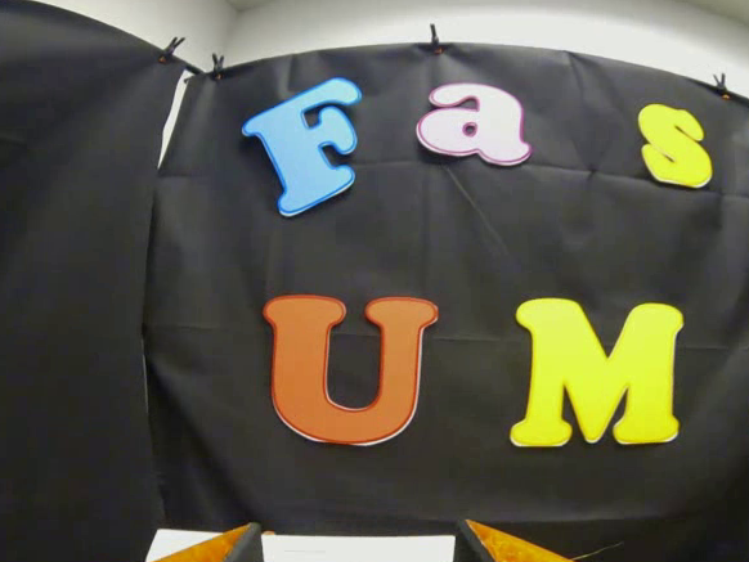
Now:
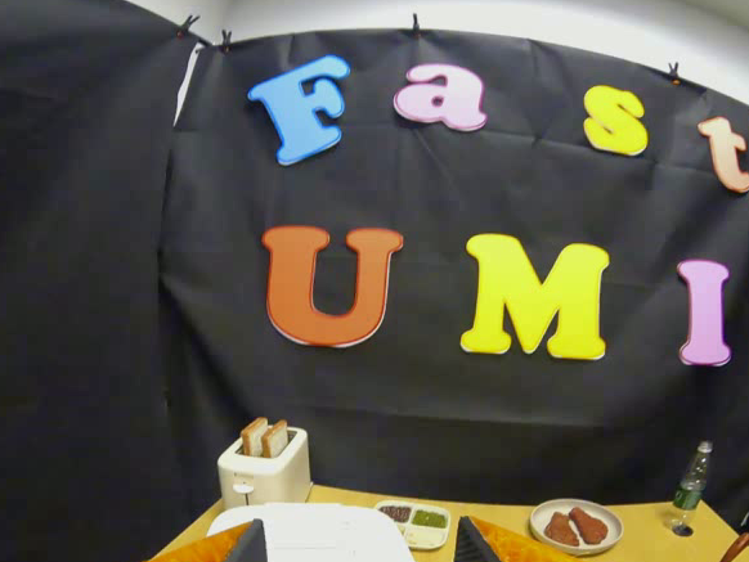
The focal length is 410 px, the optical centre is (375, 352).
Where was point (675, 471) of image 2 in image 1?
[743, 552]
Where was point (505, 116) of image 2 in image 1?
[550, 145]
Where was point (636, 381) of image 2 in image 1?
[707, 459]
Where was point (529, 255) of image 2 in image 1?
[592, 322]
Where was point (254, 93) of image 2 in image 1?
[249, 127]
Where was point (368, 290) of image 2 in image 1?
[396, 375]
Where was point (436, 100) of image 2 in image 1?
[468, 129]
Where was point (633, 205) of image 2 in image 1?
[704, 249]
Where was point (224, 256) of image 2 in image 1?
[220, 333]
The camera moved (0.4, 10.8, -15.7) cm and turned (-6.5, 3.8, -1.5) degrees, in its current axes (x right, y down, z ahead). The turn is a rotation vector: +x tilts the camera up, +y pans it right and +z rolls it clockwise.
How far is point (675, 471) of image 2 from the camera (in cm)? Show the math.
Same point in image 1: (743, 552)
Lens distortion: too large to triangulate
Depth ≈ 75.7 cm
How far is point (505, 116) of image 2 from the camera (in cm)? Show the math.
Same point in image 1: (550, 145)
Lens distortion: too large to triangulate
Depth ≈ 74.4 cm
